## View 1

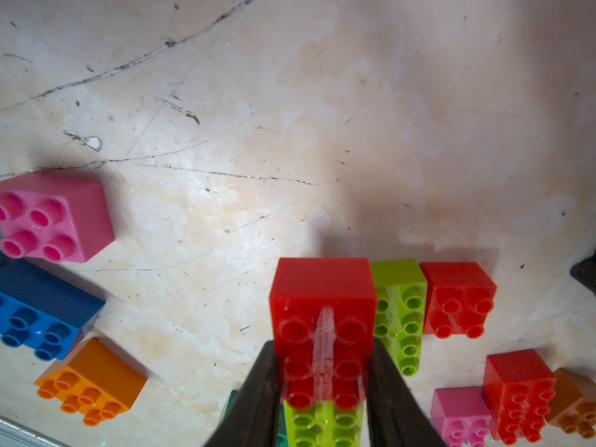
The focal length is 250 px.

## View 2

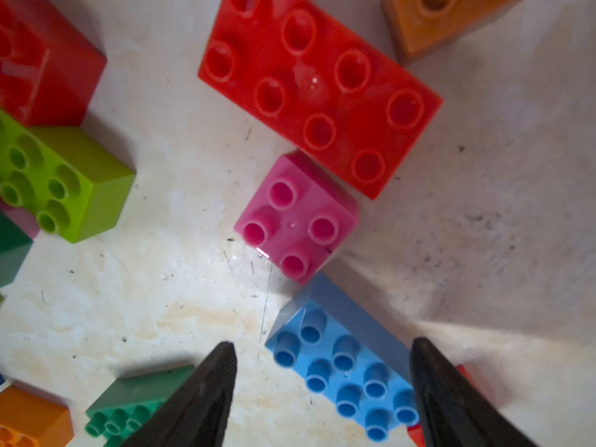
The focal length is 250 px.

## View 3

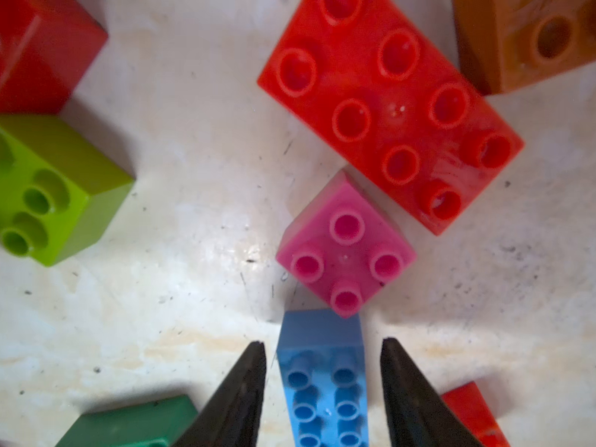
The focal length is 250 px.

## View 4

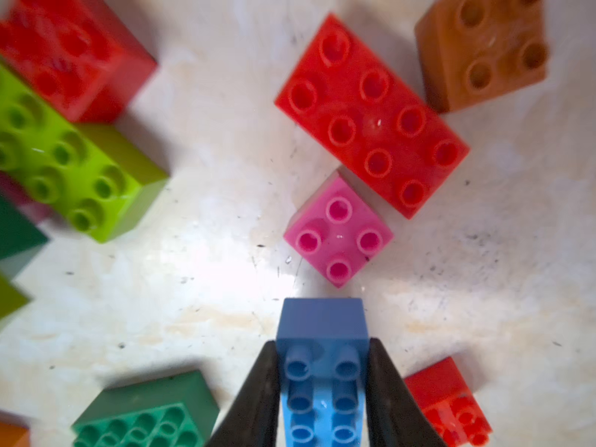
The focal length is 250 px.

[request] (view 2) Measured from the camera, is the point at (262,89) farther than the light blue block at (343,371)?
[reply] no
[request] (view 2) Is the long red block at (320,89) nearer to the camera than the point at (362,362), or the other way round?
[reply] The long red block at (320,89).
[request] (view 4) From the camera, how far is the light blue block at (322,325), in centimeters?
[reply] I'd say 8.8 centimetres.
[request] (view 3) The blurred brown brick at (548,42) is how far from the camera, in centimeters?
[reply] Somewhere near 5.2 centimetres.
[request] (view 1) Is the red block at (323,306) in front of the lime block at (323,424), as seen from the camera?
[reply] yes
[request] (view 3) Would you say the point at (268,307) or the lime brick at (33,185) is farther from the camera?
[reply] The point at (268,307) is farther.
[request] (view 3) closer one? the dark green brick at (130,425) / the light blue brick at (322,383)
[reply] It's the light blue brick.
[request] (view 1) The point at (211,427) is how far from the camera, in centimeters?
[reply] That's 21.6 centimetres.
